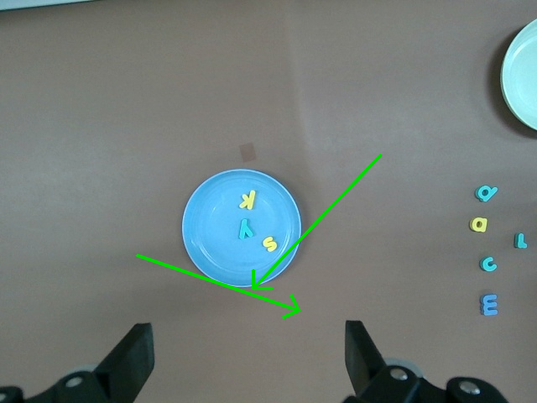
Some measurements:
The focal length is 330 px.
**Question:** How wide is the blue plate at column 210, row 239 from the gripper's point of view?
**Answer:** Somewhere near 199 millimetres.

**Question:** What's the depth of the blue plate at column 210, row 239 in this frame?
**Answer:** The blue plate at column 210, row 239 sits about 561 millimetres away.

